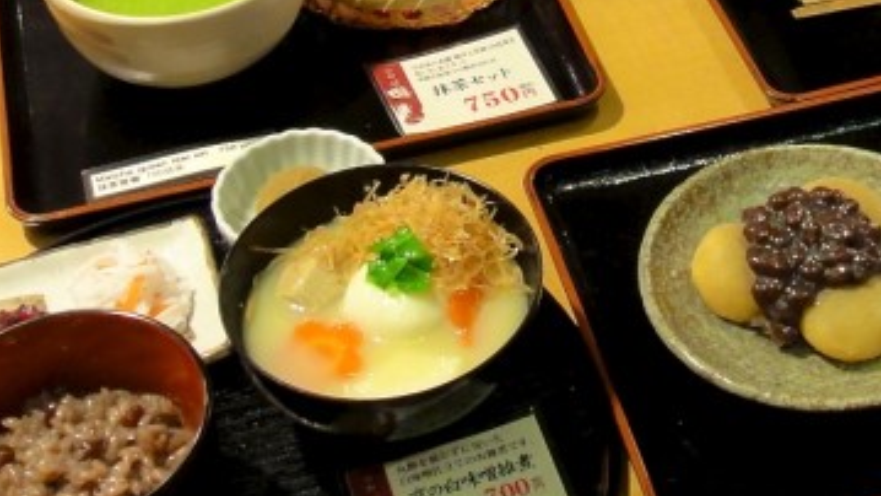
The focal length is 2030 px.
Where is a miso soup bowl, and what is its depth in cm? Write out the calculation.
Position in the image: (315, 217)
Edges: (244, 229), (492, 391)
Span in the image = √((492 − 244)² + (391 − 229)²) = 296 px
True span ≈ 12.8 cm
Depth = focal length × true span ÷ span in the image = 2030 × 12.8 ÷ 296 = 87.8 cm
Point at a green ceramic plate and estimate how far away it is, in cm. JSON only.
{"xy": [801, 369], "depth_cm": 91.3}
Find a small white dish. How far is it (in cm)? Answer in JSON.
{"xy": [96, 283], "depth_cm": 92.4}
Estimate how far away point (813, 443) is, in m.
0.912
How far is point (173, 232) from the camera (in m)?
0.955
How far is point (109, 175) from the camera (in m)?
1.008
